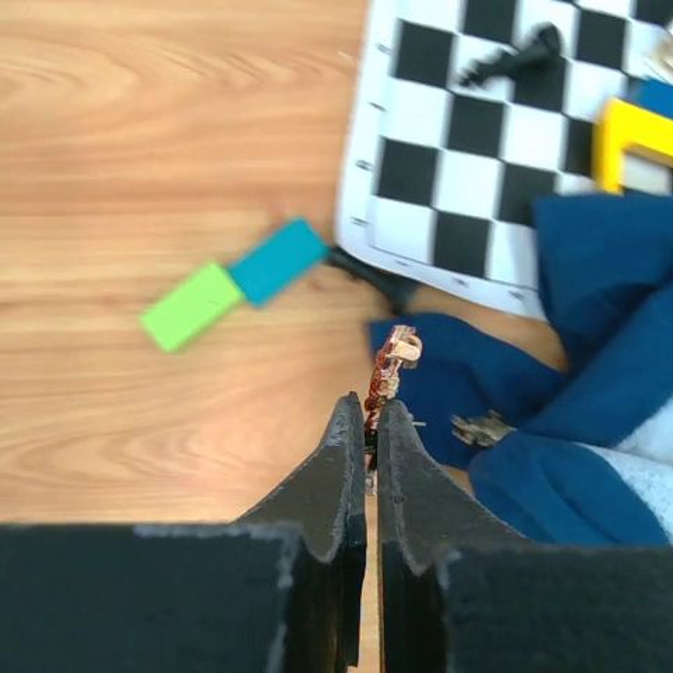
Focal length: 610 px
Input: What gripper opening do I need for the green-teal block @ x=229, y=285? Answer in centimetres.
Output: 2.6
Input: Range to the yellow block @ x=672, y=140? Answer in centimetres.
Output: 35.2
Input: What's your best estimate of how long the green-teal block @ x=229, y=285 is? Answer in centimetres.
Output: 5.1
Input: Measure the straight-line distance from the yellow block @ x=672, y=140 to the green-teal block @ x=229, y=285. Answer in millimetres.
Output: 267
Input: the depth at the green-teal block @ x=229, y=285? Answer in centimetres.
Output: 31.8
